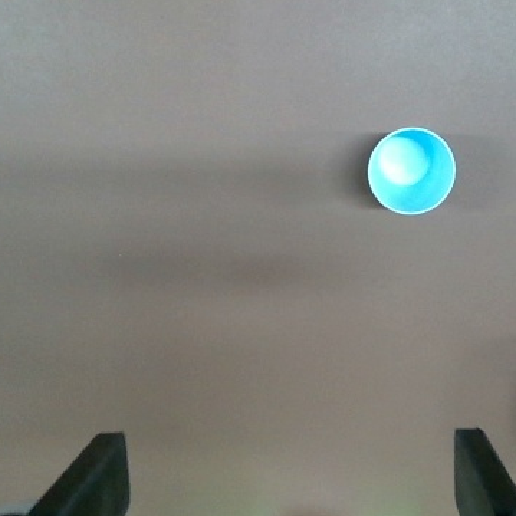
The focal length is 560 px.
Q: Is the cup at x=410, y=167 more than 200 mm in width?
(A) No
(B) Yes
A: A
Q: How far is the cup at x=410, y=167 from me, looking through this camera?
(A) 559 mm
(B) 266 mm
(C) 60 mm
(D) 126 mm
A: A
